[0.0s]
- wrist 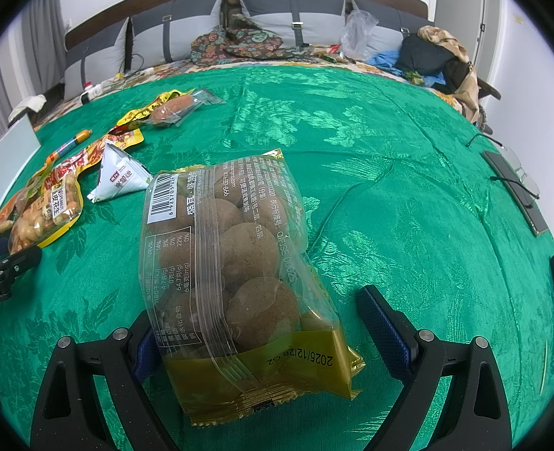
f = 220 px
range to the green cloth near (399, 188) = 166 mm
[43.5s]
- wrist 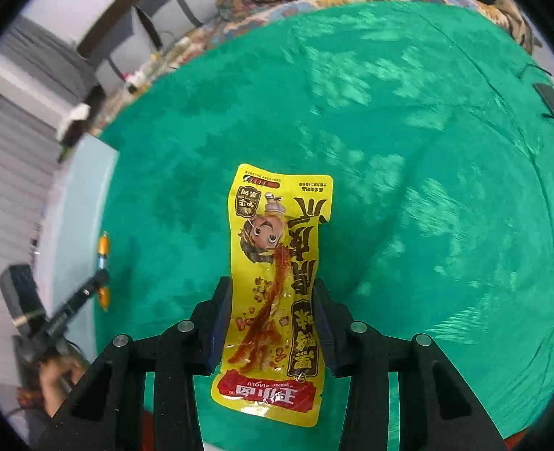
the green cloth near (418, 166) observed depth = 147 mm
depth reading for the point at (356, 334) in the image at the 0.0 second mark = 102 mm
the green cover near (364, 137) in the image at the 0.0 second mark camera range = 212 mm
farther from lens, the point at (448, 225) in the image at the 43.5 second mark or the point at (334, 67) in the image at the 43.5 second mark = The point at (334, 67) in the image at the 43.5 second mark
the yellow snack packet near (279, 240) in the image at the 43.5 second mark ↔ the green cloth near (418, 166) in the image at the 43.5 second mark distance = 129 mm
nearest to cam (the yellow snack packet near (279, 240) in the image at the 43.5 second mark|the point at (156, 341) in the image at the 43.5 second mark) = The point at (156, 341) in the image at the 43.5 second mark
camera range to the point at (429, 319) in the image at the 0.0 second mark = 103 mm
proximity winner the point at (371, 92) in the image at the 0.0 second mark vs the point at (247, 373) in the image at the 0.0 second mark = The point at (247, 373) in the image at the 0.0 second mark
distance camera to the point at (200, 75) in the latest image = 335 mm
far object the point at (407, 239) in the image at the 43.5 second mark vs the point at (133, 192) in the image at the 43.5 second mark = The point at (133, 192) in the image at the 43.5 second mark
